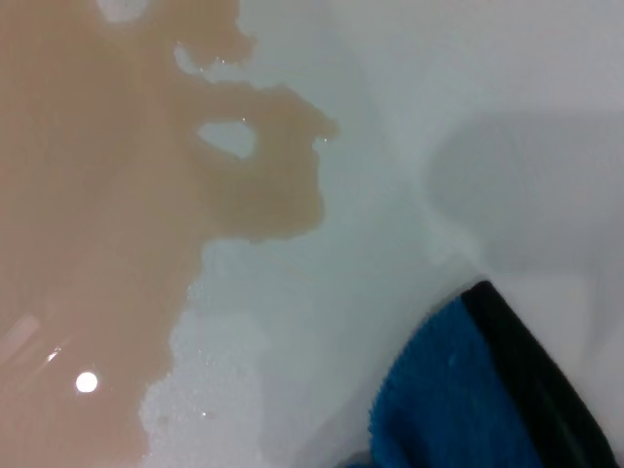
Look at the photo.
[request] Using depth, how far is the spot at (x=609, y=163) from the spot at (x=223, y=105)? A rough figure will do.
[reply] Approximately 125 millimetres.
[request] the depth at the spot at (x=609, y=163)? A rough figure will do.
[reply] 194 millimetres.
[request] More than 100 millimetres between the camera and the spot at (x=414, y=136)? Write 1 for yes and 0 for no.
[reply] 1
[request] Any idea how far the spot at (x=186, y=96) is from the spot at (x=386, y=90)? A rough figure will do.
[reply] About 62 millimetres apart.
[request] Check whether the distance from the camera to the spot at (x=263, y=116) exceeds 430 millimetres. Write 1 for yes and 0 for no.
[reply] 0
